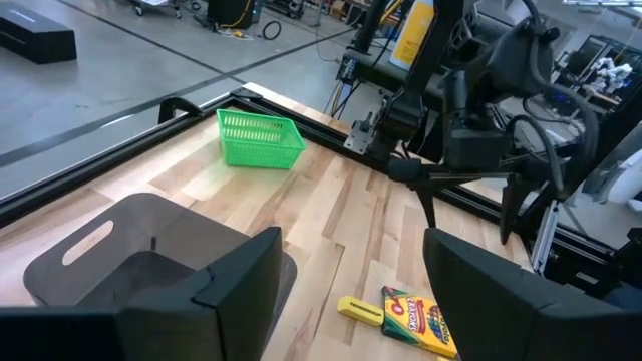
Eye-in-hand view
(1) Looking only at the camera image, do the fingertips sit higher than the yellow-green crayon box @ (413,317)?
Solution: Yes.
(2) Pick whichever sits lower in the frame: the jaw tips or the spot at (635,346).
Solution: The spot at (635,346).
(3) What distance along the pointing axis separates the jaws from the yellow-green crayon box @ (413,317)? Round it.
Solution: 9 inches.
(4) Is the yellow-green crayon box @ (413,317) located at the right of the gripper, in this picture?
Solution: Yes.
